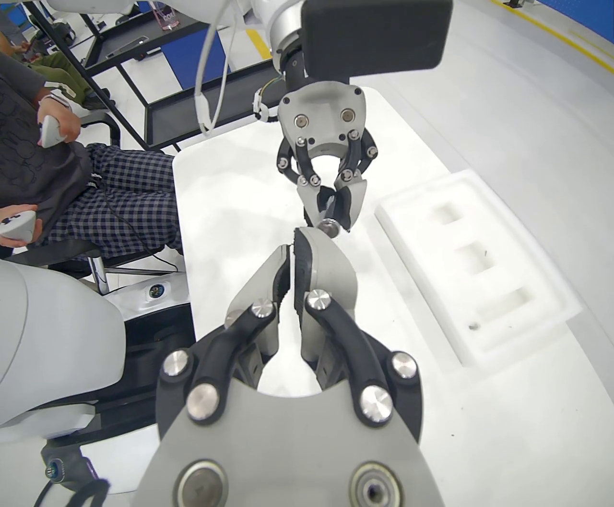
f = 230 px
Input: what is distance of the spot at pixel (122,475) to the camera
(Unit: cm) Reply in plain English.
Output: In this image, the depth of the spot at pixel (122,475) is roughly 54.2 cm.
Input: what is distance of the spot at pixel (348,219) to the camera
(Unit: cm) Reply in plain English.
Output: In this image, the depth of the spot at pixel (348,219) is roughly 19.2 cm.
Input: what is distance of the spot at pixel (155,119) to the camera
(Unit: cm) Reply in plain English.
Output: In this image, the depth of the spot at pixel (155,119) is roughly 107.2 cm.
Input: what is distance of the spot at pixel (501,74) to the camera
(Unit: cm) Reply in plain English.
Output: In this image, the depth of the spot at pixel (501,74) is roughly 146.3 cm.
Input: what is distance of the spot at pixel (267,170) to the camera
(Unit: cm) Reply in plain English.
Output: In this image, the depth of the spot at pixel (267,170) is roughly 55.3 cm.
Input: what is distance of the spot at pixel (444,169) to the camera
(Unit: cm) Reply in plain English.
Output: In this image, the depth of the spot at pixel (444,169) is roughly 47.5 cm.
